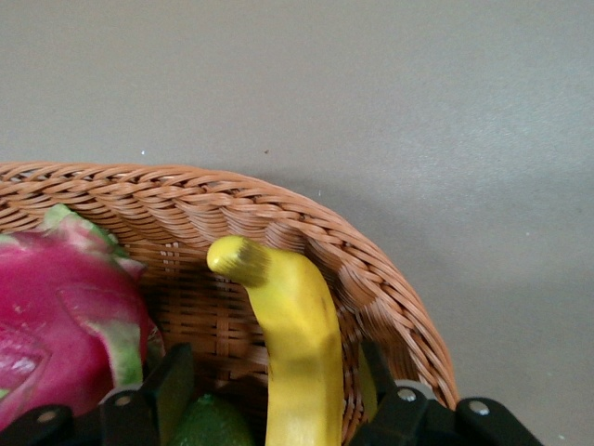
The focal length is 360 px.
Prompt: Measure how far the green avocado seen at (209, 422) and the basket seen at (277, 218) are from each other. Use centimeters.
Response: 11.3 cm

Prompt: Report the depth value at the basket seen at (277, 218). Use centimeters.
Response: 16.3 cm

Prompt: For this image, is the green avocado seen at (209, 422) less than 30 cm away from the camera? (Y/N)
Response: Y

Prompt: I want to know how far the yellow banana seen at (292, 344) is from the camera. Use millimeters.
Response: 170 mm

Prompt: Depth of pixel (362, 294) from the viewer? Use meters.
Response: 0.174 m

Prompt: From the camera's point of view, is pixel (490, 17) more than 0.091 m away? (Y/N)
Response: Y

